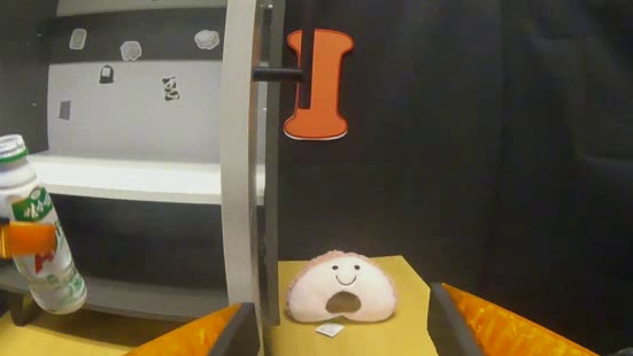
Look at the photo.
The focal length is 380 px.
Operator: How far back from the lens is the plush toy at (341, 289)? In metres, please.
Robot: Roughly 0.676 metres.
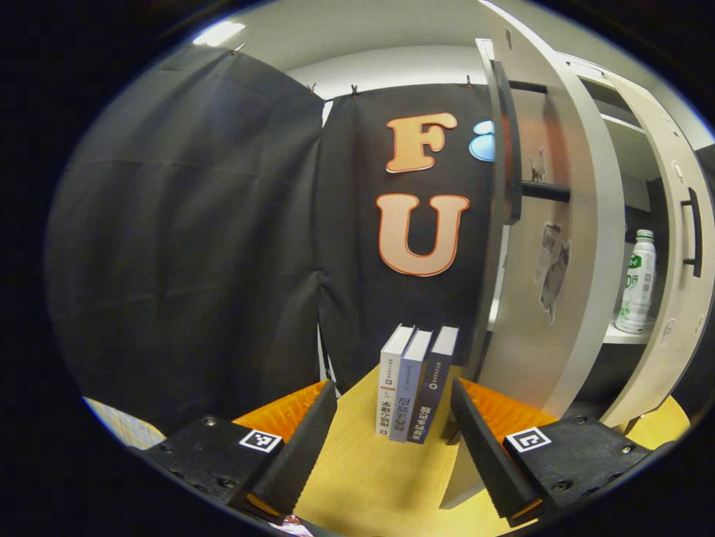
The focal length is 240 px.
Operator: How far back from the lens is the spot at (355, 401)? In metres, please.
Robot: Roughly 0.522 metres.
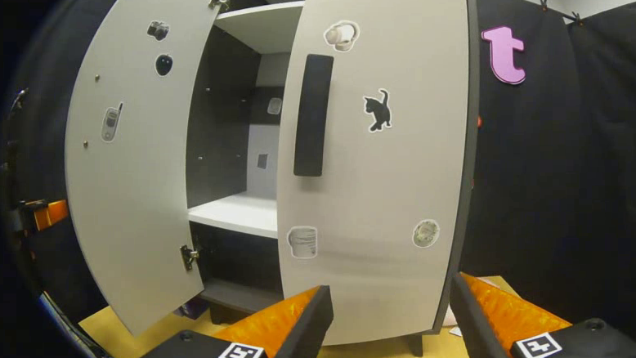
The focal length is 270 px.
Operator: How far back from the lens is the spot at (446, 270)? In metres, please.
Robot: Roughly 0.368 metres.
